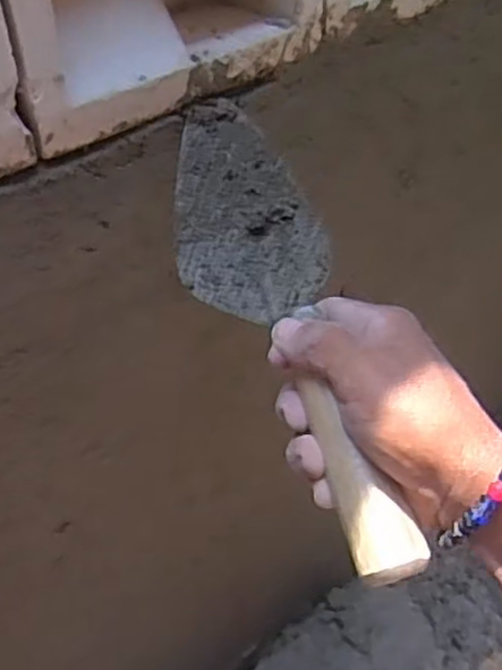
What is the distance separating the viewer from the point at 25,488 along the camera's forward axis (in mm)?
478

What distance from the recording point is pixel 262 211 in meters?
0.440

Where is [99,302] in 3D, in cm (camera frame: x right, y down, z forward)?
(-8.9, -1.9, 45.6)

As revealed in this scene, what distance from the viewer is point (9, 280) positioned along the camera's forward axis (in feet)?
1.329

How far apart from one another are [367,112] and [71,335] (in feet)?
0.825

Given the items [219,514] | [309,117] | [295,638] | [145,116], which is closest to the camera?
[145,116]

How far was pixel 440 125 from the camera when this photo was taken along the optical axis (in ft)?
1.978

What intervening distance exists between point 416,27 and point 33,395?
1.141 feet

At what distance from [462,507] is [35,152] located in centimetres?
26.3

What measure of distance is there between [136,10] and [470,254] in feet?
1.364

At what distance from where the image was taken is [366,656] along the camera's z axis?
77.6 centimetres

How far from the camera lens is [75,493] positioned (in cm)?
51.1

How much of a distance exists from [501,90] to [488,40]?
59 millimetres

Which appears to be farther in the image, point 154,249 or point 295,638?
point 295,638

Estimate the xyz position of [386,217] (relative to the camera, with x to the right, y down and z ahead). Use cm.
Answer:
(10.4, -9.0, 60.4)

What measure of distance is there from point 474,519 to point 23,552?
0.311 meters

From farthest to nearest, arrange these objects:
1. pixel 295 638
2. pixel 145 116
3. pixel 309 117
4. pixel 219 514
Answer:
pixel 295 638, pixel 219 514, pixel 309 117, pixel 145 116

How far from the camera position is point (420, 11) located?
1.751 feet

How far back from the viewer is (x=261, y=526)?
0.706 m

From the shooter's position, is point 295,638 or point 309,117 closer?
point 309,117

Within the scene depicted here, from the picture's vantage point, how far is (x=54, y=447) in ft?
1.580

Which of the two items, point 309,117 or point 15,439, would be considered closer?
point 15,439

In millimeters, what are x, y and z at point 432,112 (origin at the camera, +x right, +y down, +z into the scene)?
(134, -163, 589)
